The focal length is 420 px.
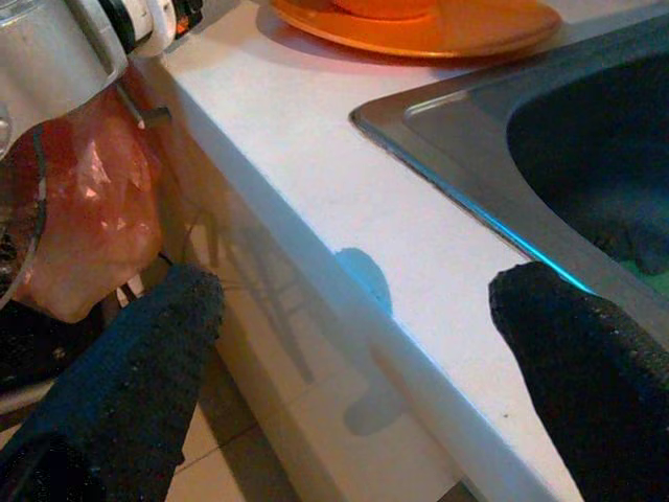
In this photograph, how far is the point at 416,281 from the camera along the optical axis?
0.164 meters

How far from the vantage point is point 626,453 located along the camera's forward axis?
6.3cm

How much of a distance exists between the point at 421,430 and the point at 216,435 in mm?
758

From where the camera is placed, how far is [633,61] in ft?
1.061

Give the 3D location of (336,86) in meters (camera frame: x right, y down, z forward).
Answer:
(0.004, -0.102, 0.271)

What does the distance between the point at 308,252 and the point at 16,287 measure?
388 millimetres

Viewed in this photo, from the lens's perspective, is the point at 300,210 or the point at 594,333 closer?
the point at 594,333

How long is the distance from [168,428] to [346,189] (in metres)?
0.145

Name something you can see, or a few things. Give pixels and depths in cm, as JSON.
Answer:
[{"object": "red plastic bag", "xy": [73, 229], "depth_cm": 42.2}]

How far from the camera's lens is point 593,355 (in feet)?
0.224

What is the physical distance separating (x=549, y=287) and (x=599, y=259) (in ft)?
0.361

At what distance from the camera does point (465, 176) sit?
8.08 inches

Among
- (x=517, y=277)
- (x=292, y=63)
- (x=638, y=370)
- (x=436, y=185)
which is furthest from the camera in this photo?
(x=292, y=63)

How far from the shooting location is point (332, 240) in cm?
18.0

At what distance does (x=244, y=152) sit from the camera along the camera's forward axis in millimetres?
223

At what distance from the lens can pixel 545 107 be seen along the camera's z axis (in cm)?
28.3

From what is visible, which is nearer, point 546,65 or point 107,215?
point 546,65

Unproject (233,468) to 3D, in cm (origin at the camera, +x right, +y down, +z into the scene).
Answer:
(-18.2, 42.1, 78.6)
